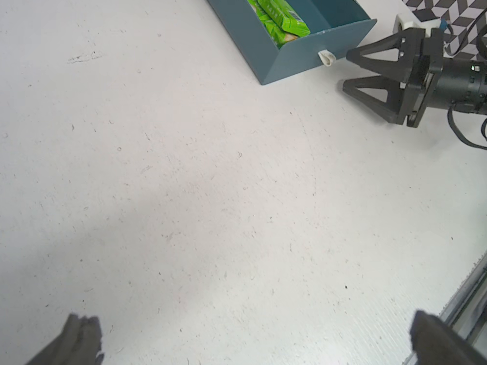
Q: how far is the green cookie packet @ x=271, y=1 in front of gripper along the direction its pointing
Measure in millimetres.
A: 438 mm.
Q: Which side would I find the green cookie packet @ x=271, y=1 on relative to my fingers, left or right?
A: Right.
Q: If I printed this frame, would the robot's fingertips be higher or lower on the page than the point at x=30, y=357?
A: Higher.
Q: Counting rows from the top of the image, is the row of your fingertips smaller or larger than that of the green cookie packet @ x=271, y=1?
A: Larger.
